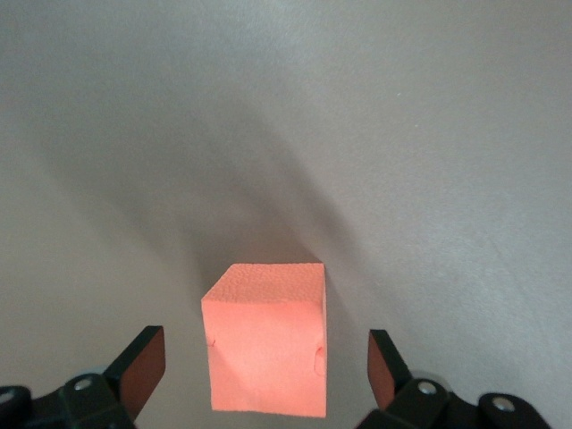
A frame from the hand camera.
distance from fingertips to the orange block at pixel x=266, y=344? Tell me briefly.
From the end effector fingertips to the orange block at pixel x=266, y=344 it is 0.3 inches.
